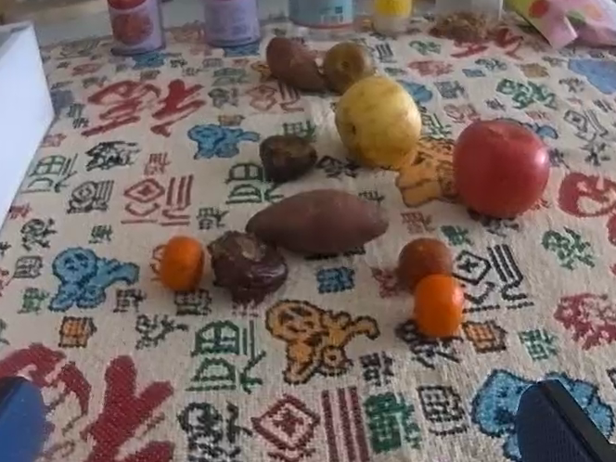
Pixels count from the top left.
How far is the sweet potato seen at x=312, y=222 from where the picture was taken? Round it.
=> It's about 13 inches away.
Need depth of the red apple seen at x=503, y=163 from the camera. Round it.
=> I'd say 14 inches.
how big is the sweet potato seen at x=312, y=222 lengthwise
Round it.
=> Probably 3 inches.
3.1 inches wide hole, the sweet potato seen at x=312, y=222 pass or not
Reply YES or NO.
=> YES
